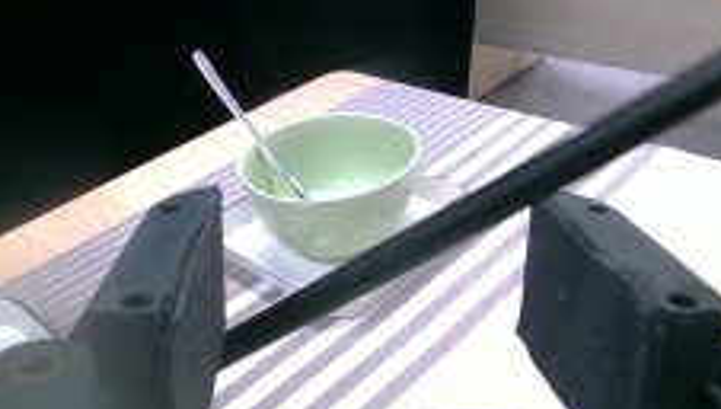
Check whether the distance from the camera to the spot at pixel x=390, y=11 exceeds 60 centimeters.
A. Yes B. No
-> A. Yes
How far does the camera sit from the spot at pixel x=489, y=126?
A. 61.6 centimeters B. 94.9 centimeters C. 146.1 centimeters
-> A. 61.6 centimeters
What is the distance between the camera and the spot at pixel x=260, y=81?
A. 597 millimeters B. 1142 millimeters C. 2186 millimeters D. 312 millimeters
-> B. 1142 millimeters
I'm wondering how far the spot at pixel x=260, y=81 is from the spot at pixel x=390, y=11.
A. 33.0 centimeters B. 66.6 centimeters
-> A. 33.0 centimeters
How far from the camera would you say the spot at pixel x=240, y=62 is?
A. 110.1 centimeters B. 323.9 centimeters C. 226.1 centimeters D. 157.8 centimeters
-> A. 110.1 centimeters
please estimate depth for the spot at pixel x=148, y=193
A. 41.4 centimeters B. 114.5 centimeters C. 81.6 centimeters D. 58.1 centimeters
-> D. 58.1 centimeters
